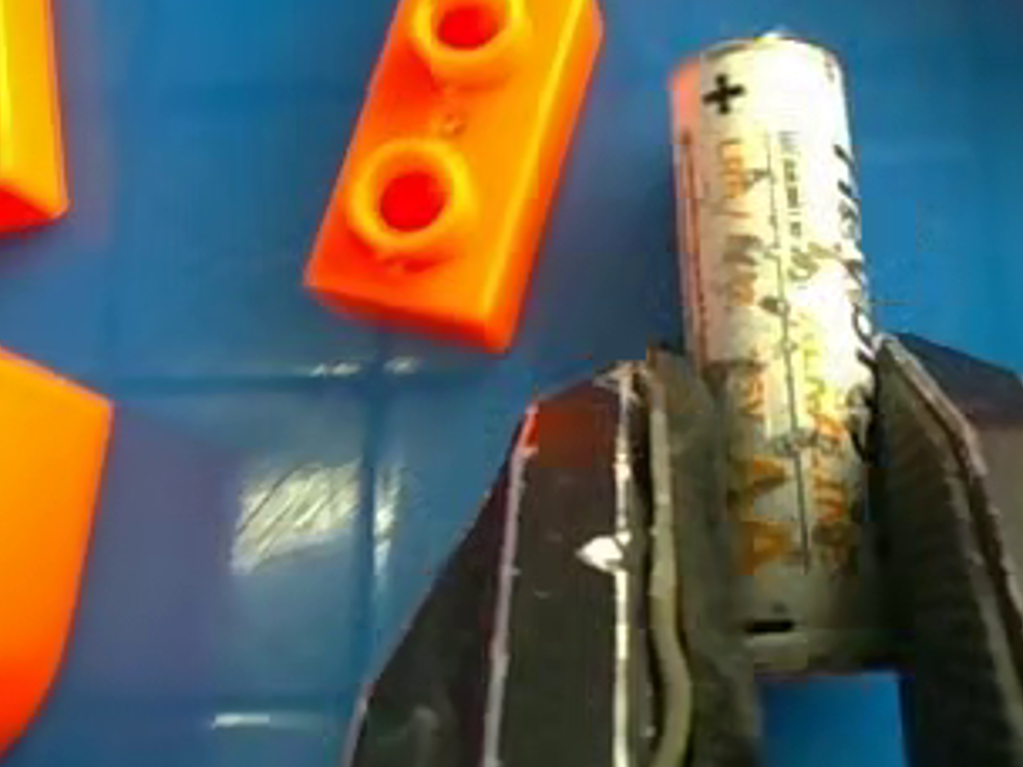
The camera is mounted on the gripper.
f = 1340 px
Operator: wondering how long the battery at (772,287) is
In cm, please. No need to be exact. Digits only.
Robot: 4
